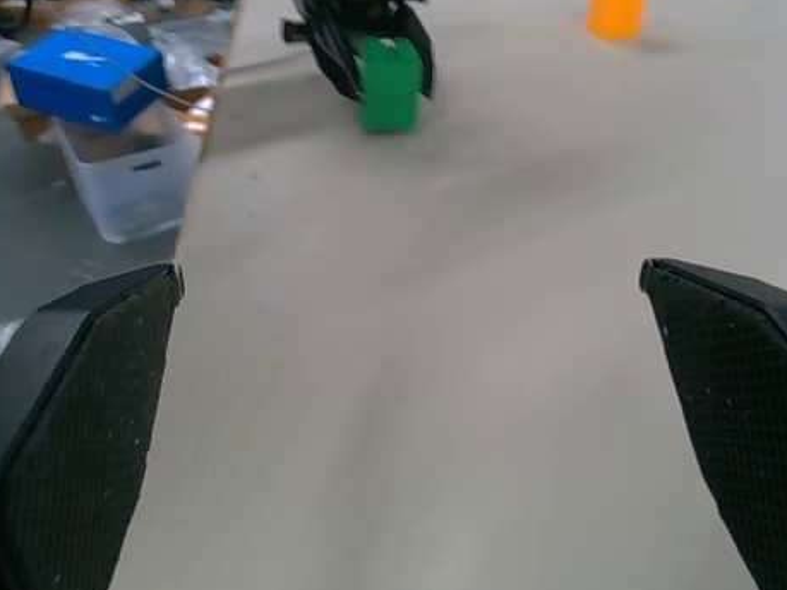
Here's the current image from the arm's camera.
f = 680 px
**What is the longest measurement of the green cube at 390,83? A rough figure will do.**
2 inches

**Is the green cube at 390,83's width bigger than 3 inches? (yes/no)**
No

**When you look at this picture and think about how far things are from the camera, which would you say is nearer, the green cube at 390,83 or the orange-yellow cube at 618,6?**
The green cube

